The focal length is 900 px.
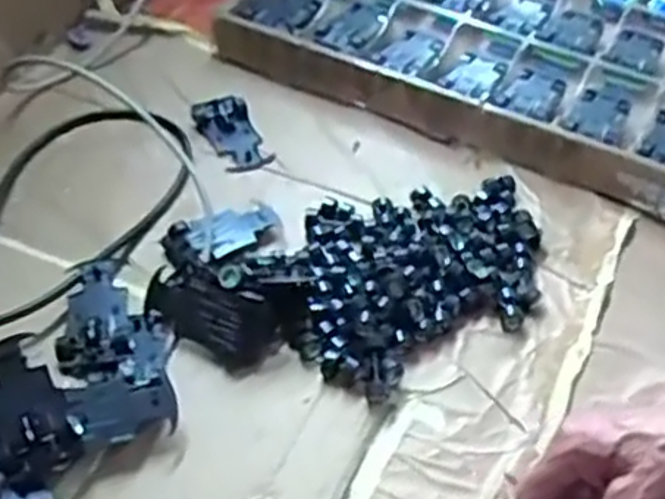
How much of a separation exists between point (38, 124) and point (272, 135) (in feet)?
0.815

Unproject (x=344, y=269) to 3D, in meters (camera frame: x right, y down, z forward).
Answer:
(0.011, 0.018, 0.809)

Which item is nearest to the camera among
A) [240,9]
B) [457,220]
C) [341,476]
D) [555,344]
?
[341,476]

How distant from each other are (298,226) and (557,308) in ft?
0.832

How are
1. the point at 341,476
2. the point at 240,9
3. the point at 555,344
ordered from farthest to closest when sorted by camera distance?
1. the point at 240,9
2. the point at 555,344
3. the point at 341,476

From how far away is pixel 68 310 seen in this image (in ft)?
2.493

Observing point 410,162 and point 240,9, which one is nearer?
point 410,162

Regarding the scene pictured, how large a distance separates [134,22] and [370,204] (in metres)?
0.389

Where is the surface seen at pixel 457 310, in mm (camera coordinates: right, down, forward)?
(110, 54, 783)

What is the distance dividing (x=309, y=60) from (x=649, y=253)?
41.8 centimetres

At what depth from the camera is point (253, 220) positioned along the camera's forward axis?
2.791 feet

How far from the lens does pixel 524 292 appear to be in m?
0.807

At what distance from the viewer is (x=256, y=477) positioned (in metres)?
0.674

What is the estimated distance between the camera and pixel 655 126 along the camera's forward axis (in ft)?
3.064

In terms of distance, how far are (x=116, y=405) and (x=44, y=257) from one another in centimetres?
20.3

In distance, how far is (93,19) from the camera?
42.38 inches

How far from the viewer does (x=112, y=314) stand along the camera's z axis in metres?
0.758

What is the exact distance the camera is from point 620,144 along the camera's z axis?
91.1cm

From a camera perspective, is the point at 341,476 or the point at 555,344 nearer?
the point at 341,476

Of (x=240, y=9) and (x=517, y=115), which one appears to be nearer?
(x=517, y=115)

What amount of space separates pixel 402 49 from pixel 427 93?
0.082 metres

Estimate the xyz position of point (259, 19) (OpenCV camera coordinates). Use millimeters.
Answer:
(-81, -259, 1041)

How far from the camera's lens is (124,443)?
0.672 m
